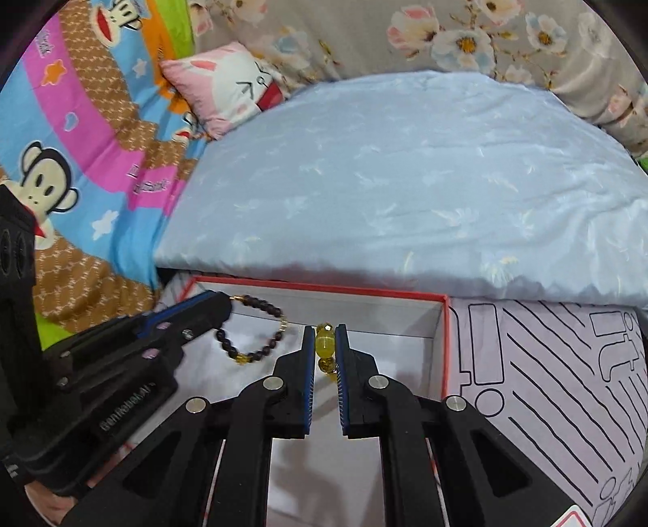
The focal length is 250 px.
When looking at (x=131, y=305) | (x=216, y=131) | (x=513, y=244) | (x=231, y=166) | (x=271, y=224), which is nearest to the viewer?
(x=513, y=244)

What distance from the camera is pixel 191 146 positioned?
0.530 meters

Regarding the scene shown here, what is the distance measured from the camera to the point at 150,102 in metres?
0.438

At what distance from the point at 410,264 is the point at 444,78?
2.466 ft

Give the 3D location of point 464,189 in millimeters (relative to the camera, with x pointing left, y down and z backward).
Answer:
(-164, -99, -252)

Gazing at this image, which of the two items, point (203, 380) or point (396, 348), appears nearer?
point (396, 348)

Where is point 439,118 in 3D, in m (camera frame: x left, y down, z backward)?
(-0.232, -0.313, -0.401)

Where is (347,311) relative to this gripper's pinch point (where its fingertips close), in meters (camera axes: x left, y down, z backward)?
(-0.016, -0.007, -0.064)

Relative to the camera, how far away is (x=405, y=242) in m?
0.224

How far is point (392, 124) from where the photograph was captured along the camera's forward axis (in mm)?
408

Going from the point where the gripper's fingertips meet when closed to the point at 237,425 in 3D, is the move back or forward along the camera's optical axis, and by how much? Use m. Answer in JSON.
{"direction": "back", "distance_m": 0.075}

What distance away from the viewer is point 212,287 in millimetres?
227

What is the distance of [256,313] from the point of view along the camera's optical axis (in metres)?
0.249

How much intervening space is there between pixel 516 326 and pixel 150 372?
25.8 centimetres

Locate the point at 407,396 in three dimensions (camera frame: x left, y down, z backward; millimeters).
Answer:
(-24, 37, -65)

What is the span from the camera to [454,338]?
190mm

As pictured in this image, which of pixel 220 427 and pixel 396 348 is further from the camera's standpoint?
pixel 396 348

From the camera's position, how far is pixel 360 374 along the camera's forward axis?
0.265ft

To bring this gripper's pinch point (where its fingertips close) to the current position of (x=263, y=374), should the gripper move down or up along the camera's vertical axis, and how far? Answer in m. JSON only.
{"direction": "down", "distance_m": 0.056}

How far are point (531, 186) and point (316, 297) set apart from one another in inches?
12.22

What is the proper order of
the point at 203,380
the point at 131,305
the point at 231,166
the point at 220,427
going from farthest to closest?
the point at 231,166
the point at 131,305
the point at 203,380
the point at 220,427

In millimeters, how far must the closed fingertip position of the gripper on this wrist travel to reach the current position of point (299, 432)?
70

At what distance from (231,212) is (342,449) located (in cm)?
31.2

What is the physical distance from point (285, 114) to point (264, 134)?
13.8cm

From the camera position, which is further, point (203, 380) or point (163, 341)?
point (203, 380)

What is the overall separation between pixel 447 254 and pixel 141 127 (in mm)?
703

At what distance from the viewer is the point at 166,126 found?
1.627 feet
